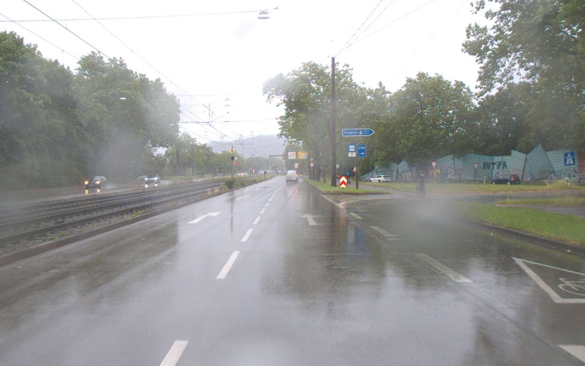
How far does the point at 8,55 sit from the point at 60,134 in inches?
401

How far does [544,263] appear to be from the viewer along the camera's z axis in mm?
10078

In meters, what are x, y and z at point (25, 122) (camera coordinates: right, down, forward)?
(-28.53, -6.17, 61.74)

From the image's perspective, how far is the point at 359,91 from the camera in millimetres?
60829

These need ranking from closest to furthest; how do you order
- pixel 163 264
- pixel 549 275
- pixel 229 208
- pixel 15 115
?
pixel 549 275 < pixel 163 264 < pixel 229 208 < pixel 15 115

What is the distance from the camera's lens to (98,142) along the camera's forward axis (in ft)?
260

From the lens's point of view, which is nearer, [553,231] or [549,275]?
[549,275]

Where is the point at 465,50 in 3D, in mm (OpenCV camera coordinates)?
(8336, -6098, 27553)

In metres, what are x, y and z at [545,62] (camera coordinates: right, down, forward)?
(11.57, -5.26, 26.14)

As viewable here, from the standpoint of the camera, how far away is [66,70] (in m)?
71.6

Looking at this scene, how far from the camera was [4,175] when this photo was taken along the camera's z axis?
5533cm

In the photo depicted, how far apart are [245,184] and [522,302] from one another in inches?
2014

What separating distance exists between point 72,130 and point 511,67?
5427 cm

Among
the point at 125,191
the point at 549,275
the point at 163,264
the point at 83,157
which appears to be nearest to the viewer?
the point at 549,275

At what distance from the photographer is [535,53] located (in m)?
27.5

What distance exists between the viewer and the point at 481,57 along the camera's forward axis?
27.1 meters

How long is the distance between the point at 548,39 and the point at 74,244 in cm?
2003

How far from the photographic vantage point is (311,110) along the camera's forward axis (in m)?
57.5

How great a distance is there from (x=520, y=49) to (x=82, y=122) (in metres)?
55.1

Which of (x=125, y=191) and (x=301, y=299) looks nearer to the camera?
(x=301, y=299)

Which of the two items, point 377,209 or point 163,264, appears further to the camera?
point 377,209

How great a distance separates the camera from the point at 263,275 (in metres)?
8.50

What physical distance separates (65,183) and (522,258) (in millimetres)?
64917
